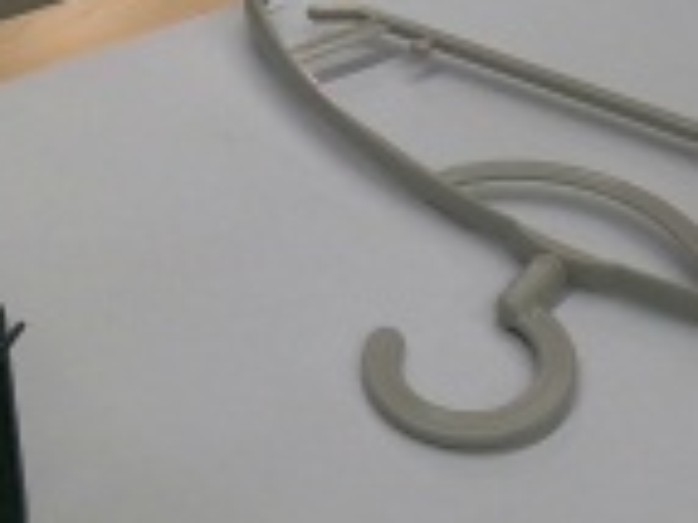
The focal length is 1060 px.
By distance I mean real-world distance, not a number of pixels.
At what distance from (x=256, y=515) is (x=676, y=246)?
18.0 centimetres

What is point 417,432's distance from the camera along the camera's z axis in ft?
1.00

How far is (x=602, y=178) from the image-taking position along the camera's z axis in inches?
15.44

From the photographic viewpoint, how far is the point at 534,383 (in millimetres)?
316

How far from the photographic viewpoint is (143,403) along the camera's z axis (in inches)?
12.46

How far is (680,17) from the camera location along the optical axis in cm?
50.4

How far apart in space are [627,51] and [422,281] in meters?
0.19

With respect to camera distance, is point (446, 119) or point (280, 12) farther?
point (280, 12)

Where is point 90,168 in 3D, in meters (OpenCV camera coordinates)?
(-0.099, -0.036, 0.411)

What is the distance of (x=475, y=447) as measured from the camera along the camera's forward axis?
301 millimetres

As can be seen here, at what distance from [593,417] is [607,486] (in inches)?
0.99

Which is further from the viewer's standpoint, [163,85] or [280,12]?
[280,12]

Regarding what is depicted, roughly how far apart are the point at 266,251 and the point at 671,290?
137 mm

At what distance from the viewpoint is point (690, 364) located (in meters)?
0.33

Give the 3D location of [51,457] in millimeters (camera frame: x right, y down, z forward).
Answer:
(-85, 56, 301)

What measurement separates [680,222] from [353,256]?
11.6cm

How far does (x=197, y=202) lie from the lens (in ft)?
1.29

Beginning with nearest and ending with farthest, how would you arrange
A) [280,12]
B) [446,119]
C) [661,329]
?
[661,329] → [446,119] → [280,12]

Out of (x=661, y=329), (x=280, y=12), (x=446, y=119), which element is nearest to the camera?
(x=661, y=329)

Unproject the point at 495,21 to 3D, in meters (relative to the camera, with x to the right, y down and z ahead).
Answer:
(0.069, -0.112, 0.500)

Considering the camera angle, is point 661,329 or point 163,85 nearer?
point 661,329

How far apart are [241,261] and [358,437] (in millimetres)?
89

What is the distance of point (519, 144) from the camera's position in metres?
0.42
